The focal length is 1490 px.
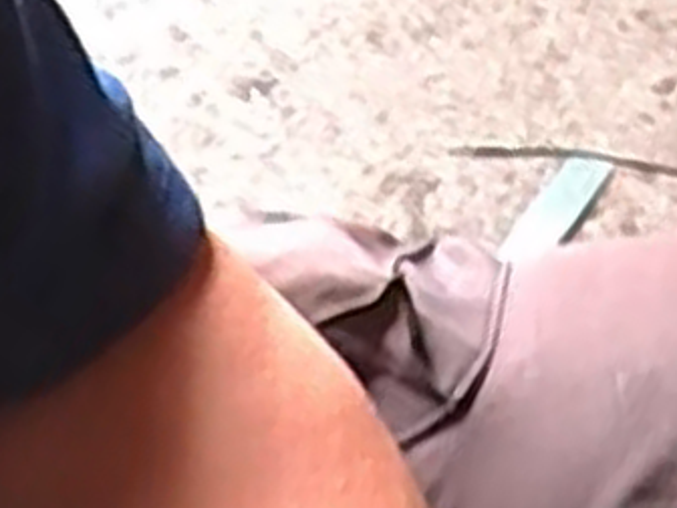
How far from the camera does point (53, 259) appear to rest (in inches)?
12.71

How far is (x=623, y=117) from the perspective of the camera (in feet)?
3.334

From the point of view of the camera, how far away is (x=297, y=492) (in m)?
0.314

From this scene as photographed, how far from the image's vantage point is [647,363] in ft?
1.122

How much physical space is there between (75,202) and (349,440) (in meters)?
0.076

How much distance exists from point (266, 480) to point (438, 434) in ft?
0.189

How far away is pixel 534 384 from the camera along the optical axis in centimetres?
35.0

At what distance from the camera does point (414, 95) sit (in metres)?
1.073

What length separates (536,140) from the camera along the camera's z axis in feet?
3.355

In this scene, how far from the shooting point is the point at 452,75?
1080mm

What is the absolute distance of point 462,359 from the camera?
1.189 feet

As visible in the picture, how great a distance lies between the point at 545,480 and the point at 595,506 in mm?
14

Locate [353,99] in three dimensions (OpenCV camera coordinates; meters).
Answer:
(0.012, -0.110, 1.086)

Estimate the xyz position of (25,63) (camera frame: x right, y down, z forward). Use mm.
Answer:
(-59, -36, 303)

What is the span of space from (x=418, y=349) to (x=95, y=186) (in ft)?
0.285

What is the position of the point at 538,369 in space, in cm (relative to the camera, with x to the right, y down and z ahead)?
(4.8, 2.8, 35.2)
